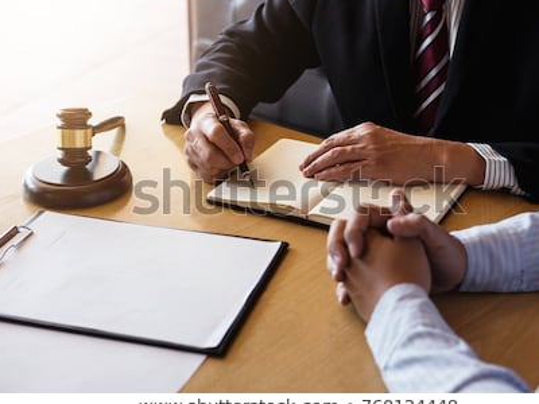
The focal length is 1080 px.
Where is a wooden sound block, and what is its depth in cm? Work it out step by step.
Position in the image: (77, 182)
Edge pixels: (23, 187), (131, 177)
Span in the image = sqrt((131 - 23)^2 + (187 - 177)^2) = 108 px
Physical span ≈ 11.0 cm
Distance = focal length * physical span / span in the image = 1080 * 11.0 / 108 = 110.0 cm
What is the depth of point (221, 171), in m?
1.164
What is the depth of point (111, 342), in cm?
89.7
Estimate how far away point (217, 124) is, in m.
1.186
